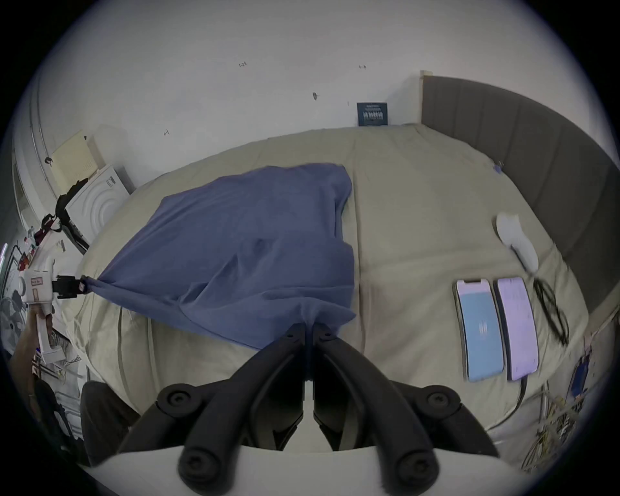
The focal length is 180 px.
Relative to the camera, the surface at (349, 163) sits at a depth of 46.0 centimeters.
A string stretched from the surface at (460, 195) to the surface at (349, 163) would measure 29.6 centimeters.
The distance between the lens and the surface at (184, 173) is 75.2 centimeters.
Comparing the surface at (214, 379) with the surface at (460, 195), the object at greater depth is the surface at (460, 195).
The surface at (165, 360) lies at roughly 18.9 centimeters from the camera.
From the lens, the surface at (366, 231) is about 29.4 centimeters away.
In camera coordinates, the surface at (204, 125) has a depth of 82.6 centimeters.
